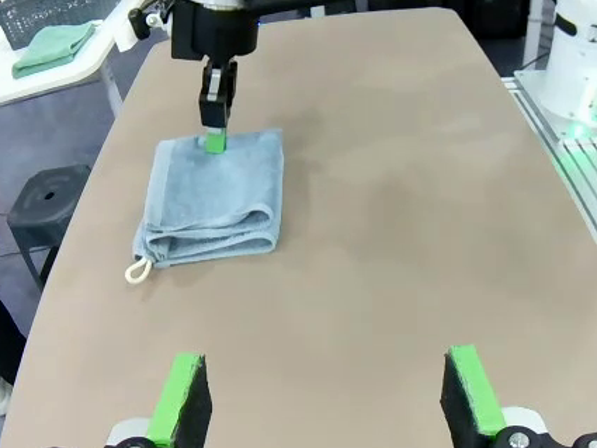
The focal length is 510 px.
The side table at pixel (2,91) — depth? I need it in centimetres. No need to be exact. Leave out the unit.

97

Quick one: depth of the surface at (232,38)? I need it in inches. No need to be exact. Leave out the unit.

20

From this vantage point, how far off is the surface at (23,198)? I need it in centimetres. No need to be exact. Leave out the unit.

146

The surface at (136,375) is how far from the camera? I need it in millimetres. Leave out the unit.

436

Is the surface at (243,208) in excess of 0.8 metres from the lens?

no

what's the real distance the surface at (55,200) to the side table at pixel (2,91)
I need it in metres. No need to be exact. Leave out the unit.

0.50

